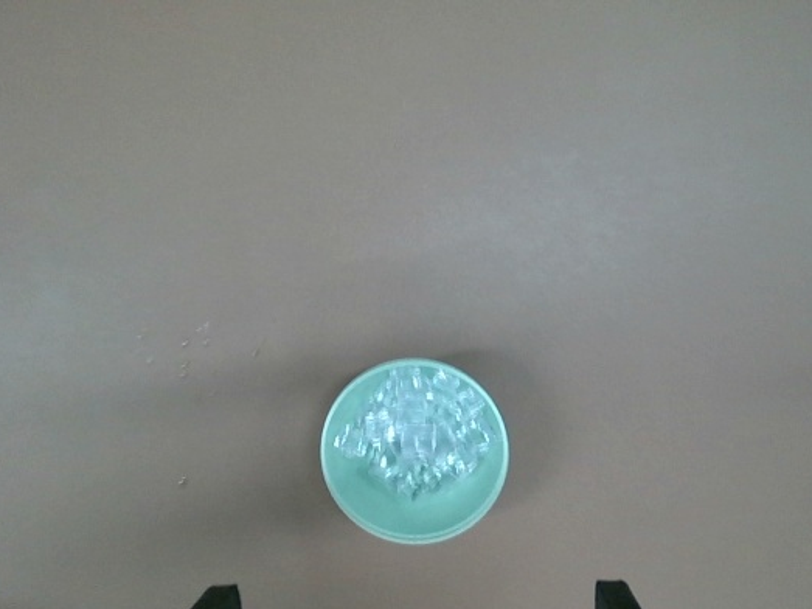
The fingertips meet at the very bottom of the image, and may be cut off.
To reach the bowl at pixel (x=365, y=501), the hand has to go left.
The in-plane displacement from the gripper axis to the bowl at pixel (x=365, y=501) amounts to 5.6 cm left and 6.7 cm down.
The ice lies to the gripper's left.
